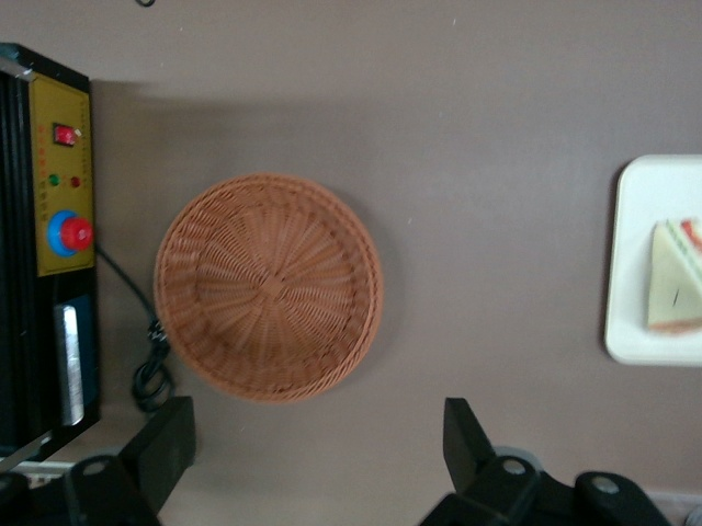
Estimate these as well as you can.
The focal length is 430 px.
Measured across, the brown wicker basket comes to 11.4 inches.
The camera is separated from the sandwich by 21.5 inches.
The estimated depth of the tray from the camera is 21.6 inches.
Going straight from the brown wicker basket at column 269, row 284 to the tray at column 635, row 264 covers 18.9 inches.
